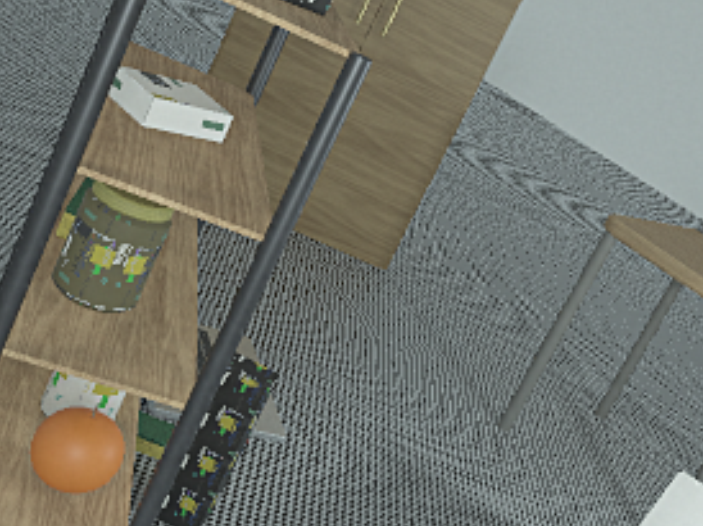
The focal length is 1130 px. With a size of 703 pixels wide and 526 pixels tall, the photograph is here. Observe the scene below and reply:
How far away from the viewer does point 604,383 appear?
262.3 cm

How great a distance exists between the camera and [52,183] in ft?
2.960

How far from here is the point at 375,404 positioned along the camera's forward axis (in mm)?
1992

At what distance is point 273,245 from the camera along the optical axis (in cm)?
94.1

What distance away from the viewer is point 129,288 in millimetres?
1084

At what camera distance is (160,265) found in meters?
1.243

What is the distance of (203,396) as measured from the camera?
0.987 metres
